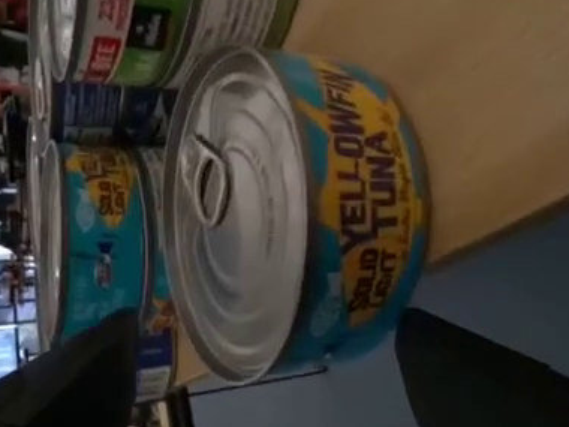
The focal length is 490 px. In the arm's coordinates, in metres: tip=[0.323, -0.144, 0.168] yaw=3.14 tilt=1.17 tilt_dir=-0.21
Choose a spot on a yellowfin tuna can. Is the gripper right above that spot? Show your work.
Yellowfin tuna can: at (288, 213)
Going straight down, the gripper lands at: (290, 319)
Gap right in the picture ≈ 0.001 m
Gap up in the picture ≈ 0.025 m
Picture right, in the arm's axes = (cos(yaw), sin(yaw)) = (cos(3.14), sin(3.14)) = (-1.000, 0.002)
Picture up, in the arm's axes = (-sin(yaw), cos(yaw)) = (-0.002, -1.000)
Move = gap right × picture right + gap up × picture up = 0.001 × (-1.000, 0.002) + 0.025 × (-0.002, -1.000) = (-0.001, -0.025) m
New position = tip + move = (0.323, -0.144) + (-0.001, -0.025) = (0.322, -0.169) m
Length of the move = √((-0.001)² + (-0.025)²) = 0.025 m
Lined up (within 0.02 m)? 0.025 ≥ 0.02, so no
